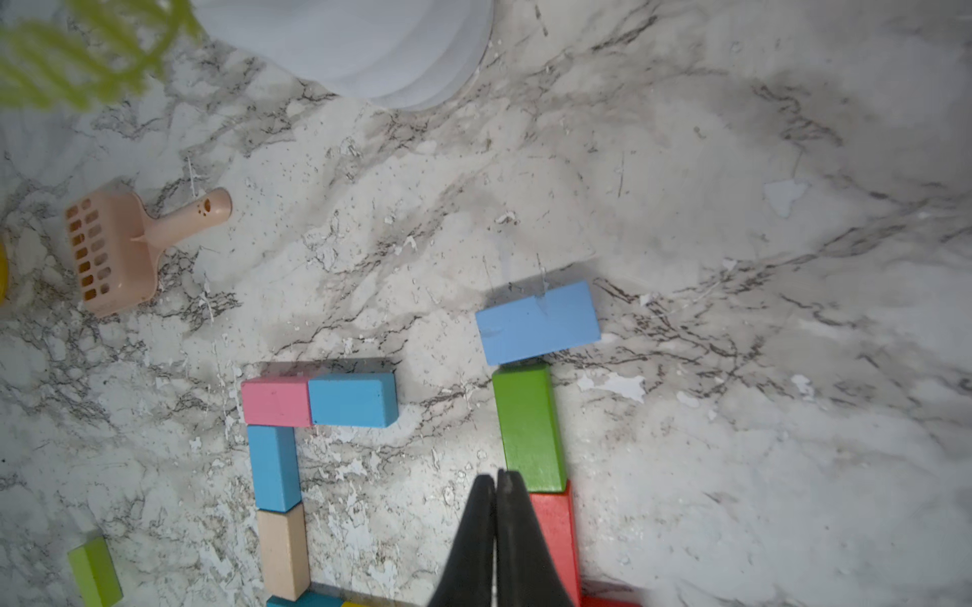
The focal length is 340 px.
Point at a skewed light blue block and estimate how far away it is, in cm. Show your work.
Position in the image: (271, 439)
Edges: (270, 426), (279, 512)
Size in pixels = √((279 − 270)² + (512 − 426)²) = 86 px
Physical size ≈ 5.7 cm
Depth = focal length × physical size / size in pixels = 340 × 5.7 / 86 = 22.5 cm
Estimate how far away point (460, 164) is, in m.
0.195
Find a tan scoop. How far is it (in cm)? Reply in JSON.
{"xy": [119, 241], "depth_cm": 26.4}
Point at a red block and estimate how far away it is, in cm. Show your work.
Position in the image: (275, 397)
Edges: (276, 377), (276, 426)
Size in pixels = 426 − 377 = 49 px
Physical size ≈ 3.1 cm
Depth = focal length × physical size / size in pixels = 340 × 3.1 / 49 = 21.5 cm
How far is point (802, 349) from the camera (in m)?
0.152
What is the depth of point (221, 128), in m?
0.249
